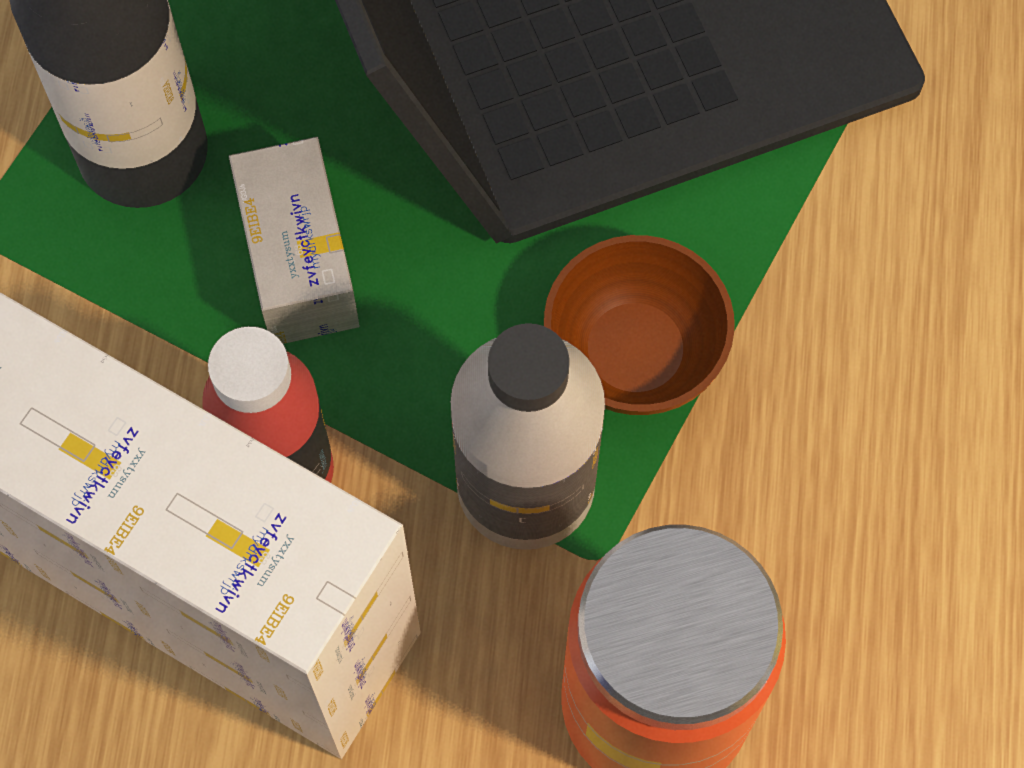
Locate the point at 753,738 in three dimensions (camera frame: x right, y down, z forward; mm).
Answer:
(100, 146, 867)

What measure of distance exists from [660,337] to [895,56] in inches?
6.91

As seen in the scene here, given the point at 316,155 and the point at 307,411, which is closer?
the point at 307,411

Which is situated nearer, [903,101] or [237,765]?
[237,765]

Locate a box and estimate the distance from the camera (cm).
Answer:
[294, 241], 89.9 cm

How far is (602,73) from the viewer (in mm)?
961

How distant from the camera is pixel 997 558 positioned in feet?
2.935

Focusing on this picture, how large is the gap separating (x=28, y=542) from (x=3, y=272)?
173mm

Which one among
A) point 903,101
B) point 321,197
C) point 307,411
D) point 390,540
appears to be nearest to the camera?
point 390,540

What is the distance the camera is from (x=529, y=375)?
76.8 centimetres

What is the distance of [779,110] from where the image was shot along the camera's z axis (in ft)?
3.135

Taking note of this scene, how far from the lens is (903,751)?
0.865 m

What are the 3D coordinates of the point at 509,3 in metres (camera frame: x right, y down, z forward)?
(-0.001, -0.176, 0.974)

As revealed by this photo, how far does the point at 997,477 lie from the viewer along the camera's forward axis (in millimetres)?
907

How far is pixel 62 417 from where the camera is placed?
0.748m

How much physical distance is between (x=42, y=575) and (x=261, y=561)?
18.7 cm

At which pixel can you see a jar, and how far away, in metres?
(670, 651), 0.742 metres

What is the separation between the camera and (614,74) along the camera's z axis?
96.1cm

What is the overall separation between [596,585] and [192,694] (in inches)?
8.35
